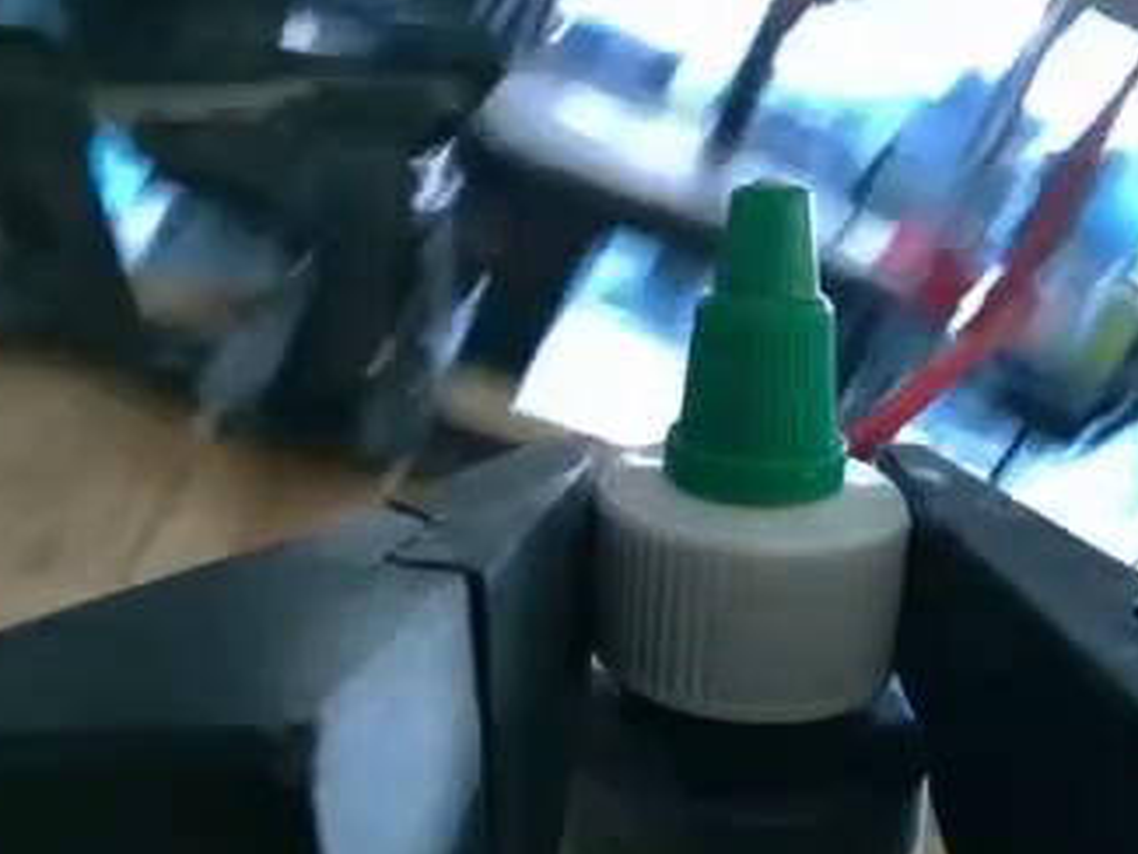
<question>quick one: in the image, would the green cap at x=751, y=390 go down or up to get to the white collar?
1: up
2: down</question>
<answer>2</answer>
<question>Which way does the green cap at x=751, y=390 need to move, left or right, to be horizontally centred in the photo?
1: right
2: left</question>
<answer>2</answer>
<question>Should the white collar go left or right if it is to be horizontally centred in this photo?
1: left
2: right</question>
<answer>1</answer>
